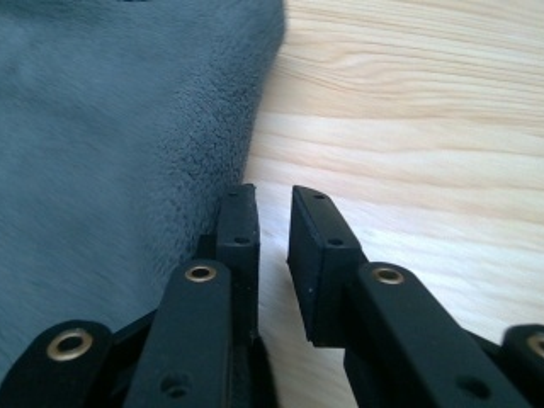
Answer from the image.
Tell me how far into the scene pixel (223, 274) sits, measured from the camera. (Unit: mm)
68 mm.

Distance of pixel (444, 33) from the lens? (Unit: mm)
179 mm.

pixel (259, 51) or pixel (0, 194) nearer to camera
Pixel (0, 194).

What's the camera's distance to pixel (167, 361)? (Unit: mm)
49 mm.

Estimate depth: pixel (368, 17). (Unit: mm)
181 mm.

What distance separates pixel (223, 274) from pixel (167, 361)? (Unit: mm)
21 mm.

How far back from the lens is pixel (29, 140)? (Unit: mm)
118 mm.

